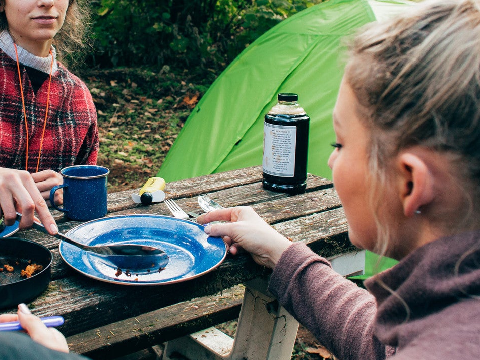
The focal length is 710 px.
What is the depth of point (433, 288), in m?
0.67
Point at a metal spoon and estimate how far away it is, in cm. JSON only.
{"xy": [106, 251], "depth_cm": 104.5}
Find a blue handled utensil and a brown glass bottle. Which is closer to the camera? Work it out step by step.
Blue handled utensil: pixel (17, 325), depth ≈ 86.1 cm
Brown glass bottle: pixel (286, 146), depth ≈ 139.0 cm
Comparison: 86.1 < 139.0
Closer: blue handled utensil
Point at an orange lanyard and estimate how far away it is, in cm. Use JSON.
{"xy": [25, 111], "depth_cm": 169.8}
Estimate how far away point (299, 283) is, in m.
0.99
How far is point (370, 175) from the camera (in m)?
0.75
